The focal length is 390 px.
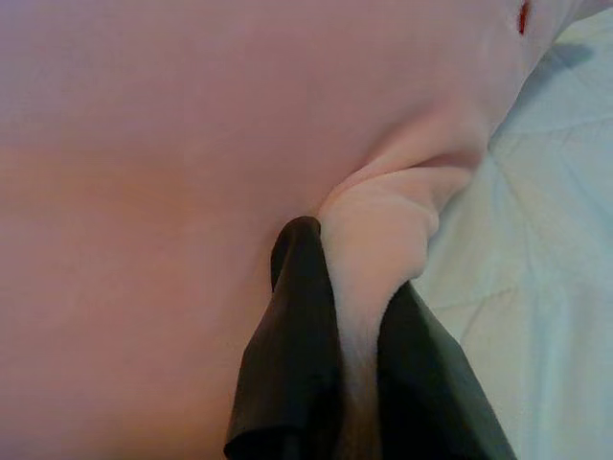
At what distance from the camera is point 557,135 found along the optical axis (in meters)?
0.167

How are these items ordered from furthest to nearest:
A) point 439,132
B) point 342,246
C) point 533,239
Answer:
point 533,239 > point 439,132 > point 342,246

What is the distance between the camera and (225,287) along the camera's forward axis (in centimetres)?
9.0

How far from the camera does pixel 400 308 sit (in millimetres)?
64

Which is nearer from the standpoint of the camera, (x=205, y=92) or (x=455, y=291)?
(x=205, y=92)

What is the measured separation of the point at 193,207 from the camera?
0.091m

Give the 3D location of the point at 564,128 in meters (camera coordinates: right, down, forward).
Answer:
(0.112, -0.042, 0.168)

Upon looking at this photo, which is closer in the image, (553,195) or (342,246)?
(342,246)

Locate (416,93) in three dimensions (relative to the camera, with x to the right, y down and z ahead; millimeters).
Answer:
(29, -35, 102)

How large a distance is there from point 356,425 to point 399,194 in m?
0.052

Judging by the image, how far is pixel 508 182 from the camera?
6.11 inches

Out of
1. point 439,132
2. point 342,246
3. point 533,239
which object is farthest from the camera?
point 533,239

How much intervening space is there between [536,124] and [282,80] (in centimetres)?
13.4

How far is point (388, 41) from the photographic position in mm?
95

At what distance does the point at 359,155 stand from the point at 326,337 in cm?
5.5

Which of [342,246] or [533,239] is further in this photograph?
[533,239]

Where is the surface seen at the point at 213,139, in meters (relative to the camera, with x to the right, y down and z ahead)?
(-0.022, -0.020, 0.089)

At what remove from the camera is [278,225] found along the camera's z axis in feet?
0.310

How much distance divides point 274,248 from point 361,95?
1.77 inches

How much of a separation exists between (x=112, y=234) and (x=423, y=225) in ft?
0.230

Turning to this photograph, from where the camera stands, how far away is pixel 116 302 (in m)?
0.086

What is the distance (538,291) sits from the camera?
13.3 cm
